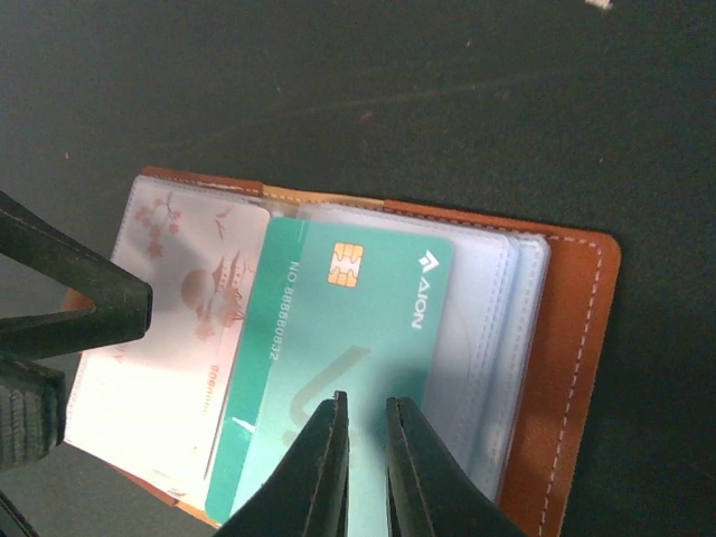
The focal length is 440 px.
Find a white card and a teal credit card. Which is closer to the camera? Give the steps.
White card: pixel (169, 336), depth: about 13.7 cm
Teal credit card: pixel (337, 324), depth: about 11.2 cm
Comparison: 11.2 < 13.7
Closer to the camera: teal credit card
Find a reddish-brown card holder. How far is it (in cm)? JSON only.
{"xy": [565, 336], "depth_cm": 9.7}
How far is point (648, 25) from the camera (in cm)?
10.3
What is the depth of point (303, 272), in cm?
11.9
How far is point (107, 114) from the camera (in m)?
0.186
